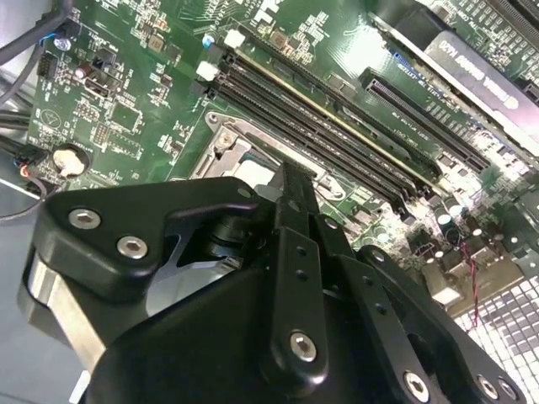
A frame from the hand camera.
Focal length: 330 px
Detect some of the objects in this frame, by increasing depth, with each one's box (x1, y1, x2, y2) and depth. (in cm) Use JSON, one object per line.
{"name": "black cable", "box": [0, 0, 73, 66], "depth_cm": 15.3}
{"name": "black cable", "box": [0, 42, 44, 107], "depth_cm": 15.6}
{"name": "black memory slot", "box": [365, 75, 490, 173], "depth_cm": 17.3}
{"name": "black memory slot", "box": [217, 83, 402, 204], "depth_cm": 18.4}
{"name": "black memory slot", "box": [229, 66, 417, 200], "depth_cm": 18.7}
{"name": "green motherboard", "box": [29, 0, 539, 256], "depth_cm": 19.4}
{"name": "black memory slot", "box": [224, 77, 402, 194], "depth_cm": 20.2}
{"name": "black cable", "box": [0, 75, 33, 110], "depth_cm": 21.4}
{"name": "black cable", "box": [0, 167, 48, 224], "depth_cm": 22.4}

